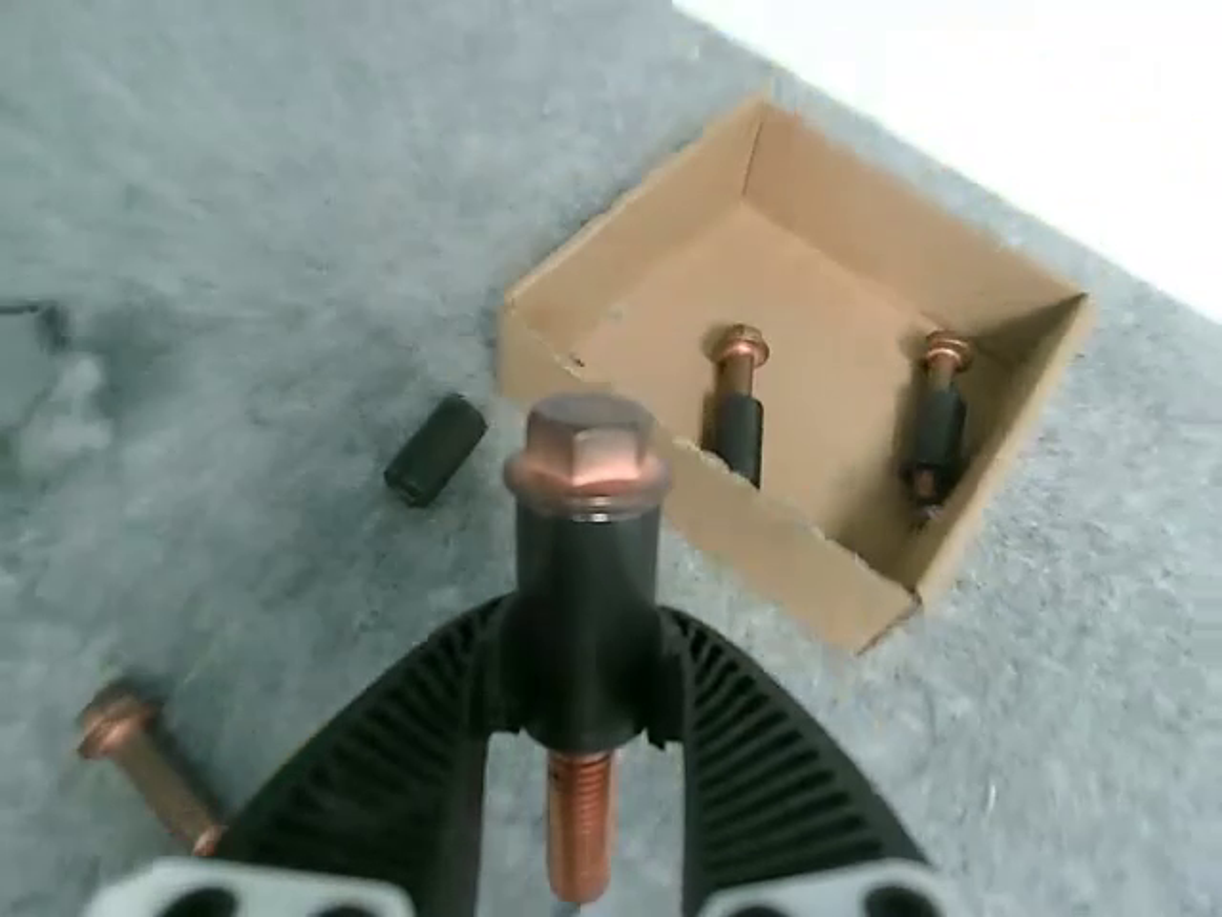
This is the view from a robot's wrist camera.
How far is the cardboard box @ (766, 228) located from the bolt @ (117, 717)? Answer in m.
0.290
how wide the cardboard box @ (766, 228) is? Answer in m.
0.150
